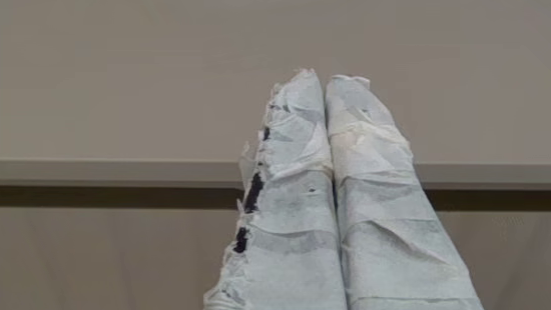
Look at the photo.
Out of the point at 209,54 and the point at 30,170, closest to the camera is the point at 30,170.
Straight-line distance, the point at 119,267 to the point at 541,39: 11.4 in.
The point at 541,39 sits 15.8 in from the camera.
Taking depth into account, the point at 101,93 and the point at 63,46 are 1.9 in apart.
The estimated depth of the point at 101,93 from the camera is 14.0 in.
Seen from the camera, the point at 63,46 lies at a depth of 15.0 in.
